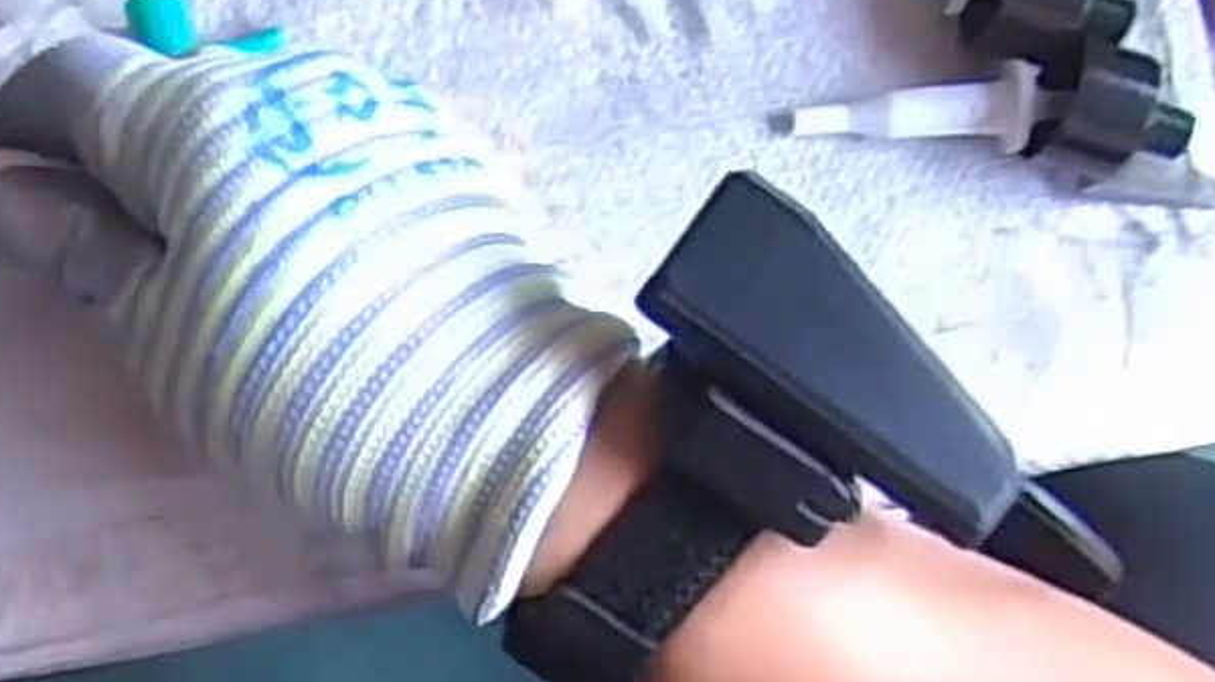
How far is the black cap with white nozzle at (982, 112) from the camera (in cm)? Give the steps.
Endpoints: (778, 114), (1182, 152)
True size ≈ 10.0 cm
Apparent size = √((1182 - 778)² + (152 - 114)²) = 406 px
Focal length ≈ 1380 px
Depth = focal length × true size / apparent size = 1380 × 10.0 / 406 = 34.0 cm
